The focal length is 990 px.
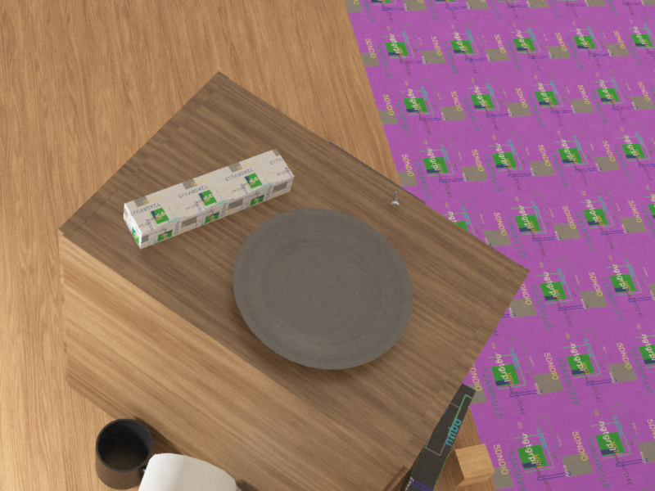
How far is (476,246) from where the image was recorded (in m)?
1.207

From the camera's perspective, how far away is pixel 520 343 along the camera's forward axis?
8.939 ft

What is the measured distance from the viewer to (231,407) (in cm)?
117.8

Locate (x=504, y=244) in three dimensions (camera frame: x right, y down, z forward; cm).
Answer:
(52.0, -0.4, 288.8)

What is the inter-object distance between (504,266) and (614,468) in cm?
158.9

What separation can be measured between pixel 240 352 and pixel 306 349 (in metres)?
0.072

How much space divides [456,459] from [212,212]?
1.984ft

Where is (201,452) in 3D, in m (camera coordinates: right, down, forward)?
(-0.173, 0.284, 1.347)

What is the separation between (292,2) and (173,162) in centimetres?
87.5

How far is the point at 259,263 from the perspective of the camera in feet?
3.669

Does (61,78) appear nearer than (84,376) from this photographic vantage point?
No

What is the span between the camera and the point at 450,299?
1.160 metres

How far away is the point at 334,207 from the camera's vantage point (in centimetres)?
119.3

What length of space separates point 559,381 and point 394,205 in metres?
1.634

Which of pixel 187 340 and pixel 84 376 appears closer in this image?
pixel 187 340

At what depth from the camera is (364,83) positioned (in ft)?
6.189

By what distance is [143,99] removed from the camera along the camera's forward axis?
1.759 metres

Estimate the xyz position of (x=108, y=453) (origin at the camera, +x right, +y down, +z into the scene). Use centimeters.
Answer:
(-31.5, 30.0, 141.7)

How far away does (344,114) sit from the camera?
72.30 inches

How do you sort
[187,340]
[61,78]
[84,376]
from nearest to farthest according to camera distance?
[187,340], [84,376], [61,78]

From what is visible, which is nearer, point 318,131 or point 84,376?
point 84,376

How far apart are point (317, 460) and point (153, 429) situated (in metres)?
0.334

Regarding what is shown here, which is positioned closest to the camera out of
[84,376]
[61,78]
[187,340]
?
[187,340]
